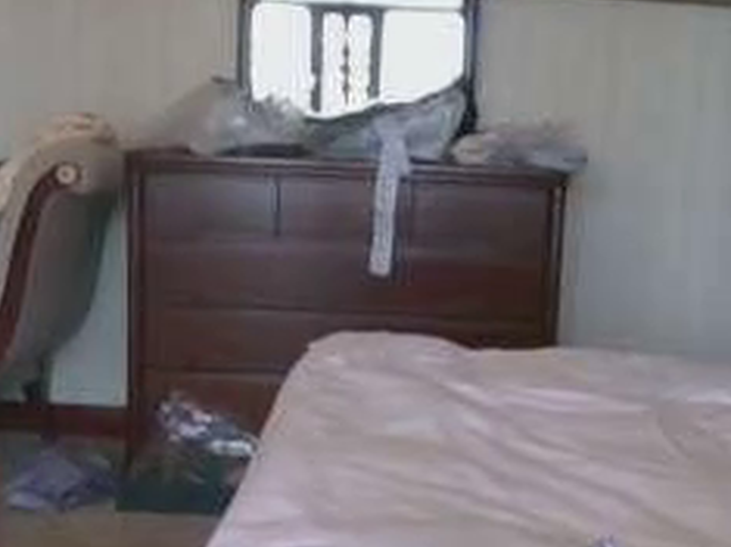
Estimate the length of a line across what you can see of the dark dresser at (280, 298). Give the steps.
Real span ≈ 116.0 cm
Edge pixels: (129, 298), (558, 298)
Span in pixels = 558 − 129 = 429 px
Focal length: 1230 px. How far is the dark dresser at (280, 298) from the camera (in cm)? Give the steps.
Depth = focal length × real span ÷ span in pixels = 1230 × 116.0 ÷ 429 = 332.6 cm
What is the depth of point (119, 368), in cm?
385.0
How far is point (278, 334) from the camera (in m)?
3.333
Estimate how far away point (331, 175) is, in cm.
325.4
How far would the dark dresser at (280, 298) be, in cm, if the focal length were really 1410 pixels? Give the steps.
Depth = focal length × real span ÷ span in pixels = 1410 × 116.0 ÷ 429 = 381.3 cm
